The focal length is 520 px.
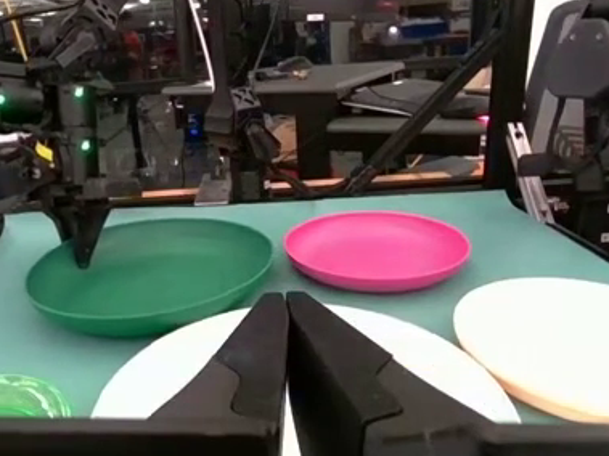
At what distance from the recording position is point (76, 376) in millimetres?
395

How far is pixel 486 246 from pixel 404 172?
1.260ft

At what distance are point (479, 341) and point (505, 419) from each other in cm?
10.0

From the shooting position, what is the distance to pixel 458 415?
0.201ft

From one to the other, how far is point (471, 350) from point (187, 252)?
34.2 centimetres

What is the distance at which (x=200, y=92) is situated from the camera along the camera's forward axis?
1.087m

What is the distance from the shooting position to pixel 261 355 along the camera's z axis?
0.074 metres

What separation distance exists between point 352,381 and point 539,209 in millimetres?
696

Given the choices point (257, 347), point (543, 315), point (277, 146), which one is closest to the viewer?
point (257, 347)

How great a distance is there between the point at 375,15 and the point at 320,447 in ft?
4.419

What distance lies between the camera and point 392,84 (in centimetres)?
131.9

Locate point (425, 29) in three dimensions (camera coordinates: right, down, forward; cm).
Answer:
(83.1, -139.6, 377.5)

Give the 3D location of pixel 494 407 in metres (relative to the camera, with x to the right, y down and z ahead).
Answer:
(0.114, 0.110, 0.337)

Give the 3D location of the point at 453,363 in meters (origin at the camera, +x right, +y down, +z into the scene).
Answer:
(0.100, 0.093, 0.374)

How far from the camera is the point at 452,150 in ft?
3.431

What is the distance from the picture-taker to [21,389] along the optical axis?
0.365 metres

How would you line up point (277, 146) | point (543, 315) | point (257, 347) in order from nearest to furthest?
1. point (257, 347)
2. point (543, 315)
3. point (277, 146)

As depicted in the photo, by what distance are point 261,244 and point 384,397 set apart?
50.7cm

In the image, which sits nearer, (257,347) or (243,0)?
(257,347)

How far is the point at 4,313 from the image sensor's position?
1.606 feet

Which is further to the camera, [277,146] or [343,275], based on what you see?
[277,146]

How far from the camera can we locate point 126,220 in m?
0.721

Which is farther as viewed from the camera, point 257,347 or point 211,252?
point 211,252
